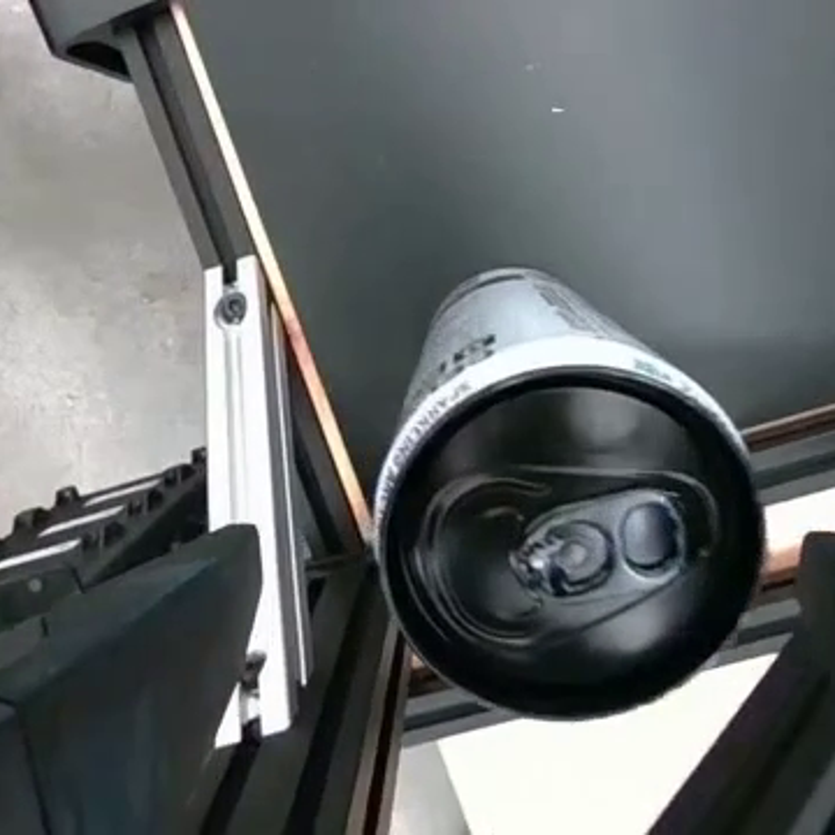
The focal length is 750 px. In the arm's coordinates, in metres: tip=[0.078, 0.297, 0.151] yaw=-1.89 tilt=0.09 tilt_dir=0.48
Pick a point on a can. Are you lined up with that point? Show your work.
Can: at (569, 513)
Spot straight below the gripper: (533, 552)
Error right in the picture ≈ 0.005 m
Error up in the picture ≈ 0.006 m
Picture right, in the arm's axes = (cos(yaw), sin(yaw)) = (cos(-1.89), sin(-1.89)) = (-0.314, -0.949)
Picture up, in the arm's axes = (-sin(yaw), cos(yaw)) = (0.949, -0.314)
Move = error right * picture right + error up * picture up = 0.005 * (-0.314, -0.949) + 0.006 * (0.949, -0.314) = (0.004, -0.007) m
Goal = tip + move = (0.078, 0.297) + (0.004, -0.007) = (0.082, 0.290) m
Distance to move = sqrt(0.004^2 + (-0.007)^2) = 0.008 m
Lined up (within 0.02 m)? 0.008 < 0.02, so yes
